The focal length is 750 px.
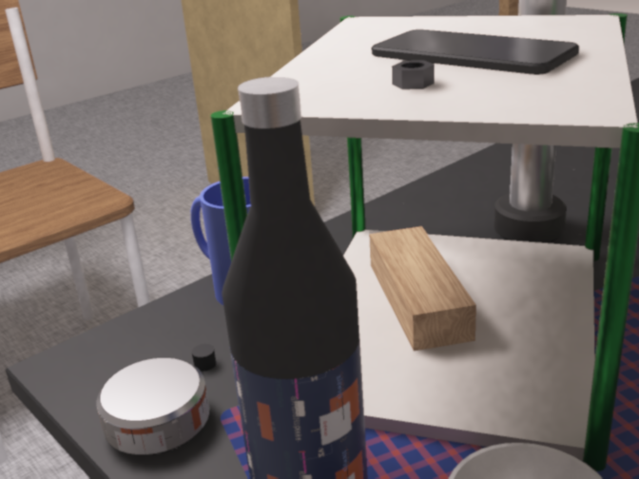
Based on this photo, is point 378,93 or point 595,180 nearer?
point 378,93

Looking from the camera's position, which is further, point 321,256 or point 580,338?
point 580,338

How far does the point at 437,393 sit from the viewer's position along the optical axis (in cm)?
59.5

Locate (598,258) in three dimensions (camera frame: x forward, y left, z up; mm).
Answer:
(788, -295, -21)

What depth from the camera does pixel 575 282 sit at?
72.8cm

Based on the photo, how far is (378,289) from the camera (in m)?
0.74

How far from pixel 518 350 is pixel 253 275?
1.083 feet

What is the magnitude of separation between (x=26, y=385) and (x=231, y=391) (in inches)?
7.37

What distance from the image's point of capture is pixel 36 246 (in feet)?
4.78

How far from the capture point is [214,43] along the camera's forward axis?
2482 mm

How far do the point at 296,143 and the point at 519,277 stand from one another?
43.5 cm

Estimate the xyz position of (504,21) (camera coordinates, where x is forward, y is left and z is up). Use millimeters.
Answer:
(688, -170, 201)

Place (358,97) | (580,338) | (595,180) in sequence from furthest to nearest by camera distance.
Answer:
(595,180)
(580,338)
(358,97)

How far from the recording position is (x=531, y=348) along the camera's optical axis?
2.098ft

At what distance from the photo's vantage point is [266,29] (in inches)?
88.52

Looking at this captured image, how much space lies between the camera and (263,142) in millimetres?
368

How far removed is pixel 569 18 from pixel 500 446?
393mm
